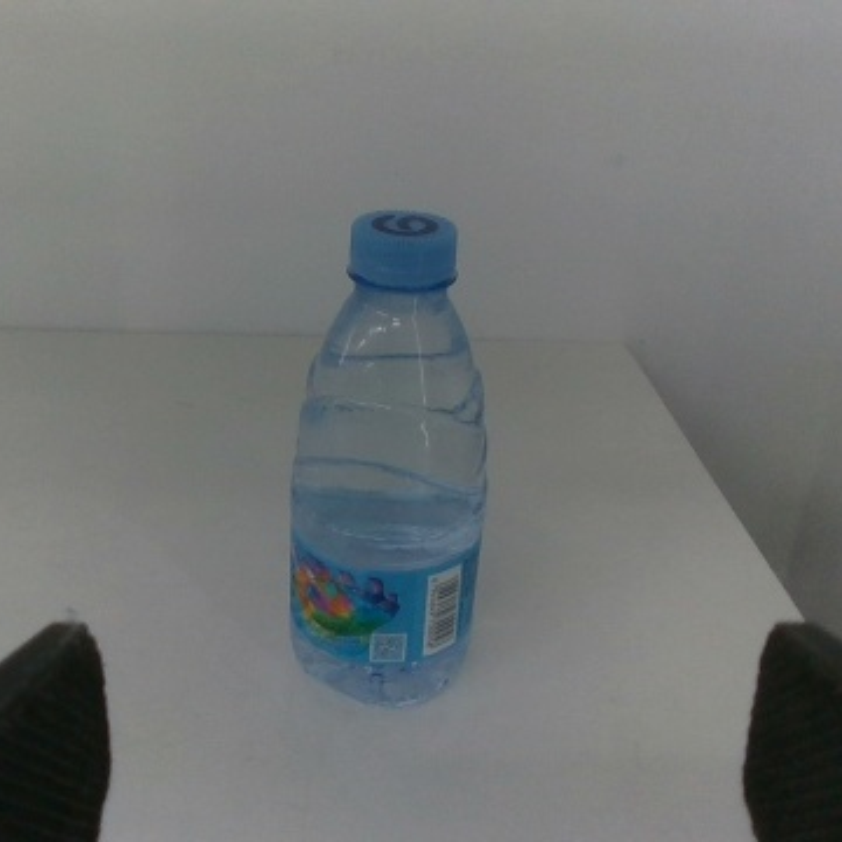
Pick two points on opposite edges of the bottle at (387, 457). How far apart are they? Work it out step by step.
Actual span ≈ 6.1 cm
Edges: (298, 455), (485, 461)
Span in pixels = √((485 - 298)² + (461 - 455)²) = 187 px
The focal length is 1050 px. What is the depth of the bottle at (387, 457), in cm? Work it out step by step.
Distance from the camera = focal length × actual span / span in pixels = 1050 × 6.1 / 187 = 34.3 cm
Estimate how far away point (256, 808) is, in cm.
32.7
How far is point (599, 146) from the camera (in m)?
0.59
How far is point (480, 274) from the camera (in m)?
0.63
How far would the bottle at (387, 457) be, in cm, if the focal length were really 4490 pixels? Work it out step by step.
Distance from the camera = focal length × actual span / span in pixels = 4490 × 6.1 / 187 = 146.5 cm
